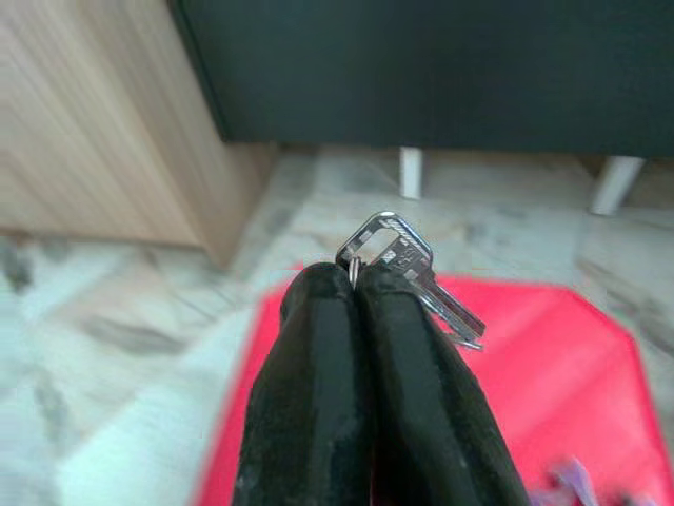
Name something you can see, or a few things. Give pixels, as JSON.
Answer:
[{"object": "keys", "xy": [405, 270]}]

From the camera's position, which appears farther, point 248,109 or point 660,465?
point 248,109

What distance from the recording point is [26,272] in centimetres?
98.9

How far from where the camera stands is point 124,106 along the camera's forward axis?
611 mm

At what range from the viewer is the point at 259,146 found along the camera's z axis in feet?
3.285

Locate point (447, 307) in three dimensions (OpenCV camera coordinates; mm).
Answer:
(31, 16, 116)

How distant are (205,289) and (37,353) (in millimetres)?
351

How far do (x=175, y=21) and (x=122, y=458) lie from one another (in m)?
0.718

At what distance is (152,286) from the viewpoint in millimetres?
921

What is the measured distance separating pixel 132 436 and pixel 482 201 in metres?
0.842

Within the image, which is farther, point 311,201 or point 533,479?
point 311,201

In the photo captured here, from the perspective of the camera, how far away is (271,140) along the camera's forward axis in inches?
32.46

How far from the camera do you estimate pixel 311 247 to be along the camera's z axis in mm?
939

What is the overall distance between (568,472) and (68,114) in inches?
29.55

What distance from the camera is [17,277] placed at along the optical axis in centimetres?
98.4

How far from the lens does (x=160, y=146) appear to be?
678mm

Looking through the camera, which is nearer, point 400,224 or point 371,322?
point 371,322

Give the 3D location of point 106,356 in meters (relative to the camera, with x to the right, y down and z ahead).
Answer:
(-0.446, 0.212, 0.832)
